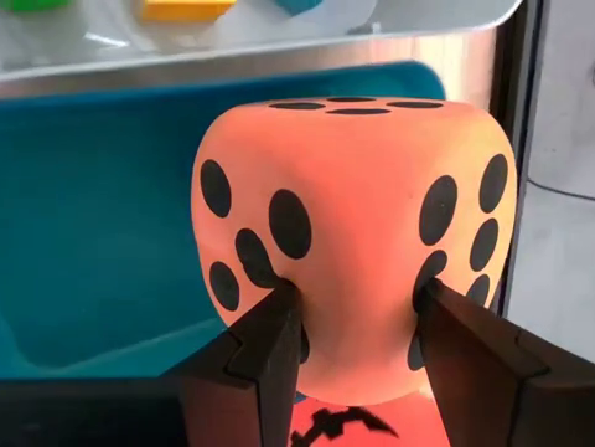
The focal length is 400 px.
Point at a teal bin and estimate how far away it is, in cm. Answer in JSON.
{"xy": [67, 236], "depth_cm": 16.5}
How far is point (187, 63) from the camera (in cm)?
16.5
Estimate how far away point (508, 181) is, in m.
0.112
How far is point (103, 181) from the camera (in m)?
0.165
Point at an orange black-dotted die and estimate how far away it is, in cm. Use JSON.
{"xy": [352, 242], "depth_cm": 8.4}
